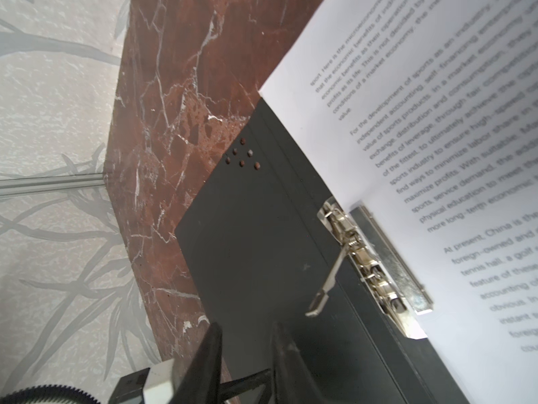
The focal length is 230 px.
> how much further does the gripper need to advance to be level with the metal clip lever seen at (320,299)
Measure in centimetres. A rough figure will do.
About 8 cm along the axis.
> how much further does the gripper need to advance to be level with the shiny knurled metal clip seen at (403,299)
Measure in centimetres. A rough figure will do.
About 4 cm along the axis.
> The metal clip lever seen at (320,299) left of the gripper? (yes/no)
no
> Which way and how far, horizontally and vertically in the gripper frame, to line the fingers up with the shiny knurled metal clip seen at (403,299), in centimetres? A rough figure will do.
The gripper should go 10 cm right and 3 cm down.
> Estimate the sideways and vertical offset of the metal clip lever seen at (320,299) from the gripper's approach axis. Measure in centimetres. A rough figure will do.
The sideways and vertical offset from the gripper's axis to the metal clip lever seen at (320,299) is 7 cm right and 7 cm down.
